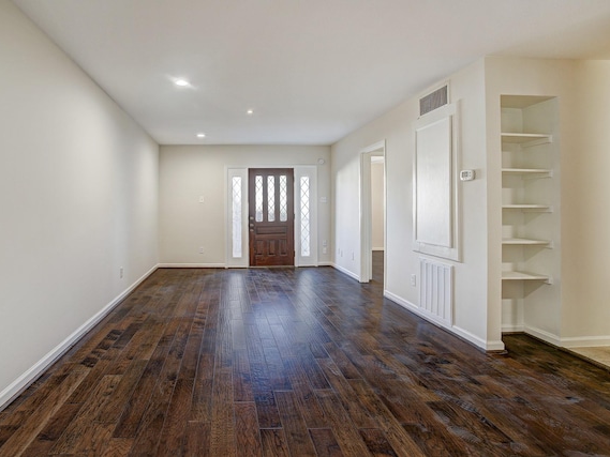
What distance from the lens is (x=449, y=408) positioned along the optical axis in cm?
234

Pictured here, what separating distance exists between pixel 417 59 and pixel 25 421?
12.2 ft

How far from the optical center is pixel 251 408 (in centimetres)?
234

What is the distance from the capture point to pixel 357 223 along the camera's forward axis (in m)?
6.71

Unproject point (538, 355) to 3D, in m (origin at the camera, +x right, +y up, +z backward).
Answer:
(1.88, -1.02, -3.27)

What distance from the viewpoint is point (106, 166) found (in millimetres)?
4539

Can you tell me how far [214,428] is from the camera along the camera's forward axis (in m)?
2.11

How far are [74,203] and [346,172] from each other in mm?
4661

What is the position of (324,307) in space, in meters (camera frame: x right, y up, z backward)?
(0.23, -0.94, -4.82)

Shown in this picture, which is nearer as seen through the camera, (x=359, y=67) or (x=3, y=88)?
(x=3, y=88)

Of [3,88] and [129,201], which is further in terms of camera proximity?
[129,201]

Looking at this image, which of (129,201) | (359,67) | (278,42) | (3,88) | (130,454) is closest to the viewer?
(130,454)

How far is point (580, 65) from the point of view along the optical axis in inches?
137

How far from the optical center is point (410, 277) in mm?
4795

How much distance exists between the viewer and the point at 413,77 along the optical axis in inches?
156

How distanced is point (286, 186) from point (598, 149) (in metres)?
5.60

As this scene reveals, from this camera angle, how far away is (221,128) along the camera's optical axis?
6428 mm

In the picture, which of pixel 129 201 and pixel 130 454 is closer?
pixel 130 454

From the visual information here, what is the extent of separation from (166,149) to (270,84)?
14.9ft

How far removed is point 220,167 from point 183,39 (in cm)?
512

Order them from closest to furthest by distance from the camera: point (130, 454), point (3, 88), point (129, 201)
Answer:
point (130, 454)
point (3, 88)
point (129, 201)

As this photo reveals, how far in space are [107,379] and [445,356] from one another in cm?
247

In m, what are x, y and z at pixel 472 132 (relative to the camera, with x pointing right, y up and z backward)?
(1.47, 0.85, -3.58)
